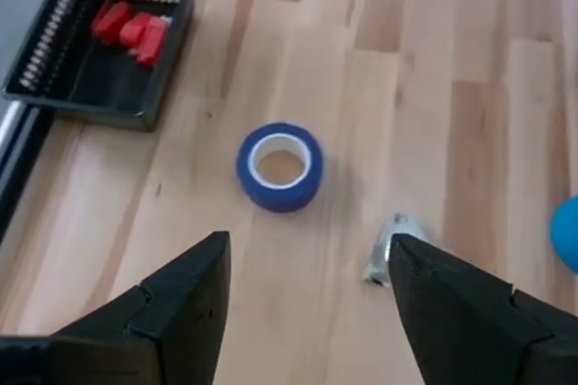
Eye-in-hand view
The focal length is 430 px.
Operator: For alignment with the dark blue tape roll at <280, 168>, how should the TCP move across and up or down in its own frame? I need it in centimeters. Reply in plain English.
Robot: Go 0.6 centimetres to the left and 4.2 centimetres down.
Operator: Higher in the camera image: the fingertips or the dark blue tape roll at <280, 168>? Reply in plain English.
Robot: The dark blue tape roll at <280, 168> is higher in the camera image.
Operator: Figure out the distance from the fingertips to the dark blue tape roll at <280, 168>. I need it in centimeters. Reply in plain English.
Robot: It measures 22.0 centimetres.
